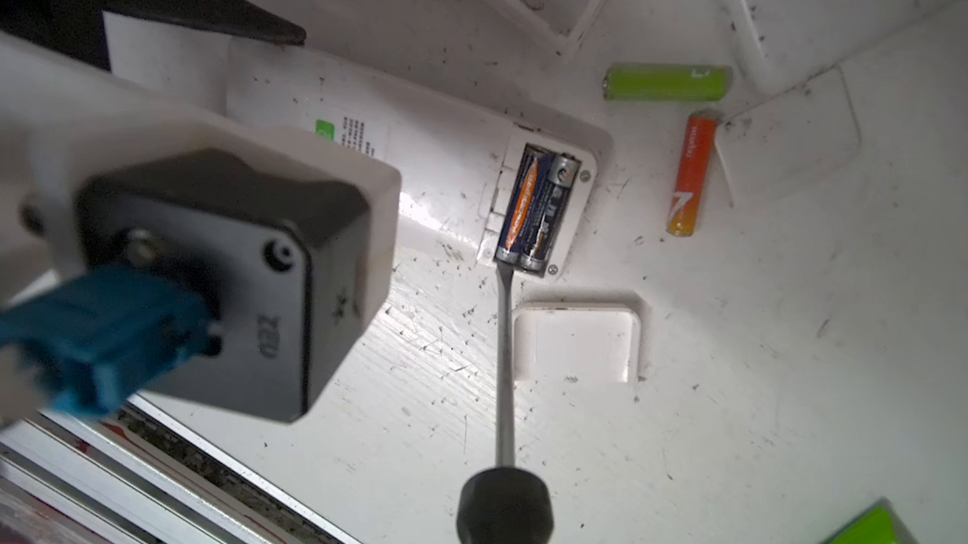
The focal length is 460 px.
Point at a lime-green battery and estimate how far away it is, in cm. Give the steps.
Pixel: (636, 82)
Opposite edges: (603, 81), (729, 84)
Size in pixels = √((729 - 603)² + (84 - 81)²) = 126 px
Physical size ≈ 4.5 cm
Distance = focal length × physical size / size in pixels = 460 × 4.5 / 126 = 16.4 cm
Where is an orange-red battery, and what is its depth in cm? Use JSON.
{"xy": [699, 138], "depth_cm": 17.1}
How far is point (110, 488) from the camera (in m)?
0.241
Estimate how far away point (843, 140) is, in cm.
17.1
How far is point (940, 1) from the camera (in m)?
0.148
